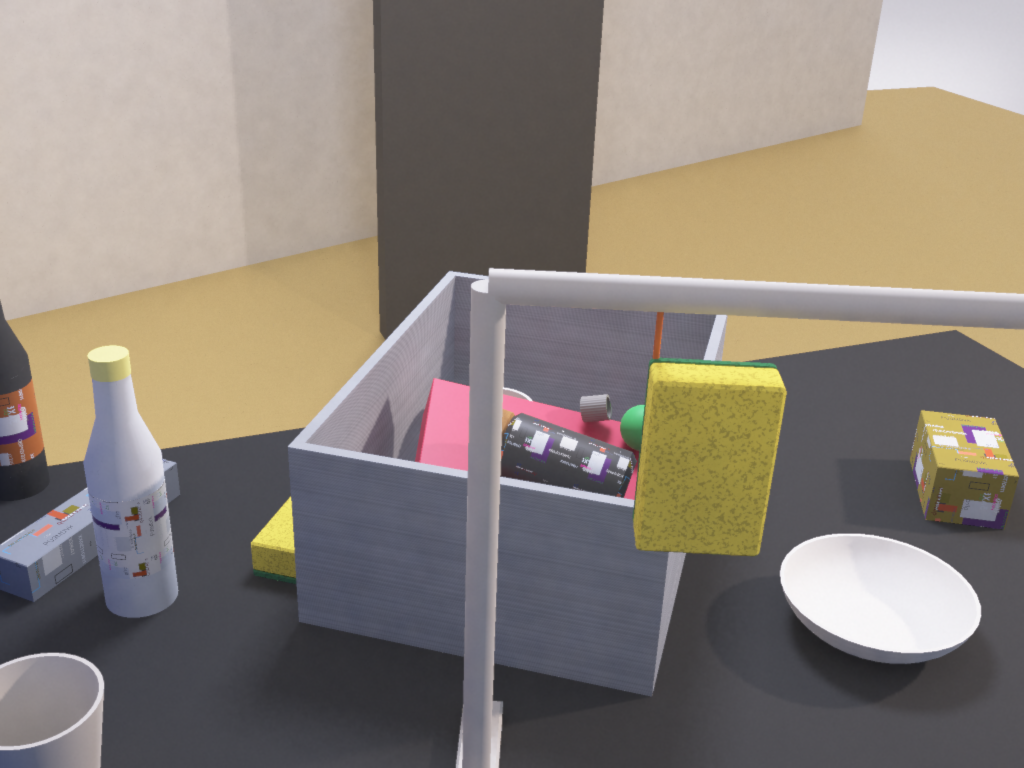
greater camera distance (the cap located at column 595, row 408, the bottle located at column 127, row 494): the cap
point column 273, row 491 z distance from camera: 112.9 cm
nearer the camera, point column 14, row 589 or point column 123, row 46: point column 14, row 589
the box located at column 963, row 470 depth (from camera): 109.1 cm
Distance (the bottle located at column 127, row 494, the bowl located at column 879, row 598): 64.7 cm
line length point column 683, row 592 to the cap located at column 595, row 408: 18.3 cm
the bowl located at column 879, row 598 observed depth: 99.9 cm
